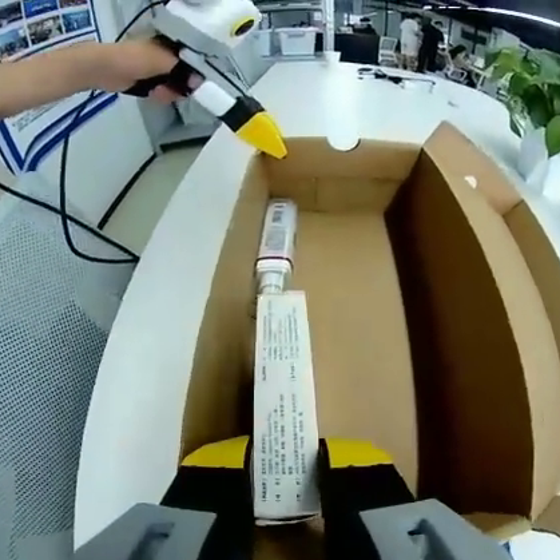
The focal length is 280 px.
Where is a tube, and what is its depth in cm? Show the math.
Position in the image: (278, 233)
Edge pixels: (261, 245), (293, 248)
Size in the image = sqrt((293 - 261)^2 + (248 - 245)^2) = 32 px
Physical size ≈ 2.6 cm
Depth = focal length * physical size / size in the image = 280 * 2.6 / 32 = 22.8 cm
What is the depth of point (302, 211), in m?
0.280
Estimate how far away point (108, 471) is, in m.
0.163
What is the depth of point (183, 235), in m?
0.286
